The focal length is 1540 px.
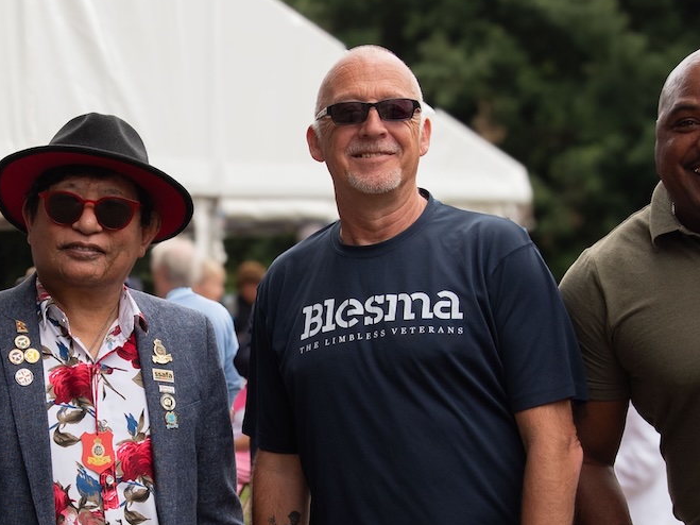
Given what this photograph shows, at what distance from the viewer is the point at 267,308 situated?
3.15 meters

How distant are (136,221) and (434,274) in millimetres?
604

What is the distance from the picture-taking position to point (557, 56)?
1060 inches

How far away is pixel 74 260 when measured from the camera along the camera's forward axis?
2937 mm

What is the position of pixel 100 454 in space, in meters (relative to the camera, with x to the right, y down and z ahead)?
(-0.47, 0.36, 2.89)

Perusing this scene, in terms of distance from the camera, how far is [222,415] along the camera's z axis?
3.10 m

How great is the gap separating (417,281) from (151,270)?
16.1ft

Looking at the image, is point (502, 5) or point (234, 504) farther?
point (502, 5)

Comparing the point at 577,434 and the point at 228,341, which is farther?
the point at 228,341

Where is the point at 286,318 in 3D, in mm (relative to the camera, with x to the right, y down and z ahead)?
(-126, 110, 3052)

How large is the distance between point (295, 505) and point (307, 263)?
0.49m

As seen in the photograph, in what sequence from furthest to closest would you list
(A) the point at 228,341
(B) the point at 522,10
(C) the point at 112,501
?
(B) the point at 522,10, (A) the point at 228,341, (C) the point at 112,501

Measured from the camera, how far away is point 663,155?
3240 millimetres

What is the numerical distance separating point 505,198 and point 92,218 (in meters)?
6.99

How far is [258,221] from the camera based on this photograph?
879cm

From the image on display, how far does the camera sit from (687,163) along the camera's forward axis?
319 centimetres

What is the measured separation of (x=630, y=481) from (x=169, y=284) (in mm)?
2205

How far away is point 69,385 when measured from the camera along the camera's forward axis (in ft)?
9.59

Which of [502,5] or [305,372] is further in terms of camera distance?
[502,5]

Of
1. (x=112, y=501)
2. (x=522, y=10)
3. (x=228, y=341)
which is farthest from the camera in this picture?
(x=522, y=10)

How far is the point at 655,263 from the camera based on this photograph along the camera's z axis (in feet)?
10.6

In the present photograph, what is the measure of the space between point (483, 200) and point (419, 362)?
6831 mm

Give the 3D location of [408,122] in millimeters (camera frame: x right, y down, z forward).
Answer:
(109, -269, 3013)
